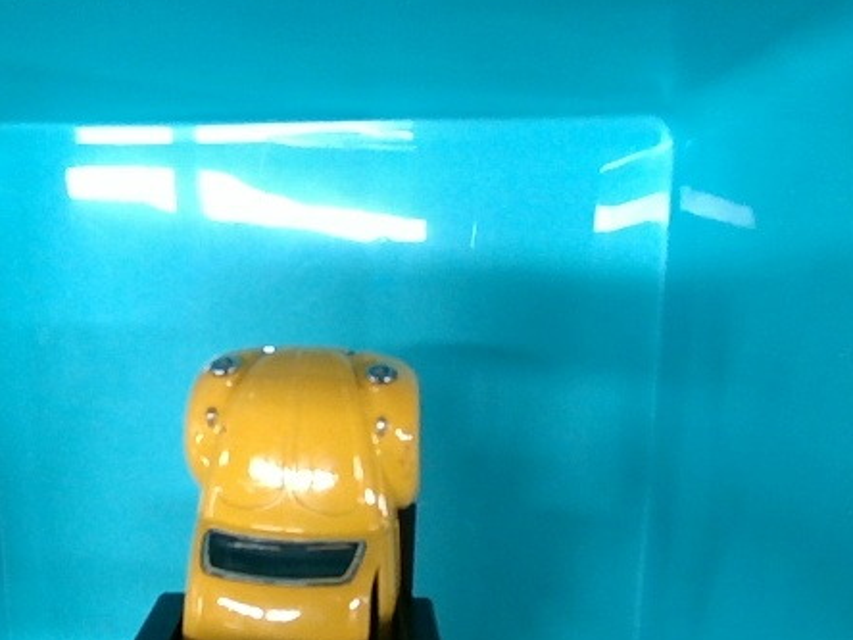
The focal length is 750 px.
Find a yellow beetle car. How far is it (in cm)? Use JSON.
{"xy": [302, 437], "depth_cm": 14.3}
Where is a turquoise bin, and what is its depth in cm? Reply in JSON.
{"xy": [623, 183], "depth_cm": 22.5}
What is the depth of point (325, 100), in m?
0.21
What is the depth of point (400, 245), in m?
0.23
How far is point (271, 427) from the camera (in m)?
0.14
